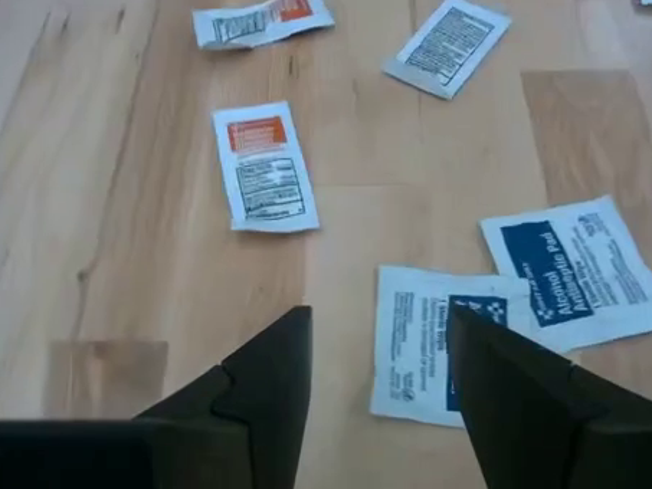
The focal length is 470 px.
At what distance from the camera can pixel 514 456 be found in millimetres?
73

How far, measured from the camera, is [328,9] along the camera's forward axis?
0.217 meters

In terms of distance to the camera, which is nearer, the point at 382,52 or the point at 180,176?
the point at 180,176

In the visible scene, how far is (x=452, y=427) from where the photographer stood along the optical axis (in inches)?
5.32

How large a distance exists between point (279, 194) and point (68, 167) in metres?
0.087

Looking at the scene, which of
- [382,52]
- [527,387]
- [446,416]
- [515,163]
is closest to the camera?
[527,387]

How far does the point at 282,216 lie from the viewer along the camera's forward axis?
0.555 feet

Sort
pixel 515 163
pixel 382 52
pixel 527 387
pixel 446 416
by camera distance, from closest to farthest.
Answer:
1. pixel 527 387
2. pixel 446 416
3. pixel 515 163
4. pixel 382 52

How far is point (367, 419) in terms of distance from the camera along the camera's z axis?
0.452 ft

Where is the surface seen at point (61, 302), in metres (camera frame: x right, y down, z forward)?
(-0.091, 0.020, 0.161)

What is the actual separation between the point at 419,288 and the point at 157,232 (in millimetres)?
95

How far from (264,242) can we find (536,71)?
5.29 inches

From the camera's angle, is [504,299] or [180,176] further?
[180,176]

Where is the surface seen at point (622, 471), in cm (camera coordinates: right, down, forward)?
(3.3, 2.5, 5.0)

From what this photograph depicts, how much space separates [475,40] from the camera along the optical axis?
0.663 ft

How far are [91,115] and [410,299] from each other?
0.152m

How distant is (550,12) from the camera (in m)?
0.208

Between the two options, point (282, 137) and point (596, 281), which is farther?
point (282, 137)

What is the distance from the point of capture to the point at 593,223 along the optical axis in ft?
0.527

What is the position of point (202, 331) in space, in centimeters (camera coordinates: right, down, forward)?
(-4.0, 2.8, 15.3)

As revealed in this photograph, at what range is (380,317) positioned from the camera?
151 millimetres

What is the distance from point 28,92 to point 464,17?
19.6 cm

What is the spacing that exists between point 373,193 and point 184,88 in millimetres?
96
